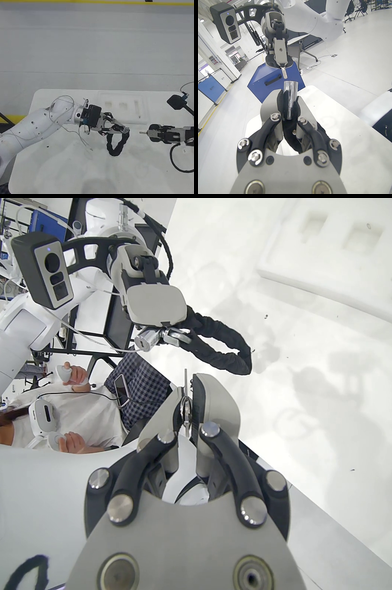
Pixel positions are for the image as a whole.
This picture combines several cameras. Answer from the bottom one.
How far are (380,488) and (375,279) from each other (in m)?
0.361

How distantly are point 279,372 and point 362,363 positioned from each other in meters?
0.147

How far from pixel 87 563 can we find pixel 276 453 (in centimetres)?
43.3

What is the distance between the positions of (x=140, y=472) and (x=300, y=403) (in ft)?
1.281

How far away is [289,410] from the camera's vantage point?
0.388 meters

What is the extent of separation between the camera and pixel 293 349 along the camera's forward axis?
1.214ft

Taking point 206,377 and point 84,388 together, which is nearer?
point 206,377

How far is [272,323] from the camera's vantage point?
390mm

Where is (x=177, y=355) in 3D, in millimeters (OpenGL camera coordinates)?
(-62, 126, -579)

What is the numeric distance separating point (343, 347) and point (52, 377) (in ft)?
14.978

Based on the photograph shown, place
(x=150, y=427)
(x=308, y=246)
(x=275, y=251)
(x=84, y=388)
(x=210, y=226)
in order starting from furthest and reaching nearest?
(x=84, y=388)
(x=210, y=226)
(x=275, y=251)
(x=308, y=246)
(x=150, y=427)

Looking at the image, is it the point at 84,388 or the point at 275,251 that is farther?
the point at 84,388

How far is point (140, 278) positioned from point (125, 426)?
30.86 inches

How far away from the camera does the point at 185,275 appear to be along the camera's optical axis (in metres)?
0.530

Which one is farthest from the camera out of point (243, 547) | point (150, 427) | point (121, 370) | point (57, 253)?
point (121, 370)

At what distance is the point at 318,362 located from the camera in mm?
345

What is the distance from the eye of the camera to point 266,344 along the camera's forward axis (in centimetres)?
40.4

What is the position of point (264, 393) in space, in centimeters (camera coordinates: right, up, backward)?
(16.1, 0.1, -41.7)

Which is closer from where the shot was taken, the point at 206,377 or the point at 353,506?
the point at 206,377

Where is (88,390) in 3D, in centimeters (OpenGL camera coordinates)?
(-52.7, 1.7, -85.5)

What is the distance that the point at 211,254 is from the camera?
0.464 meters

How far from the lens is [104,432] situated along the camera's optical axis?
84.6 cm

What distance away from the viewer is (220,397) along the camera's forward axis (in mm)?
108
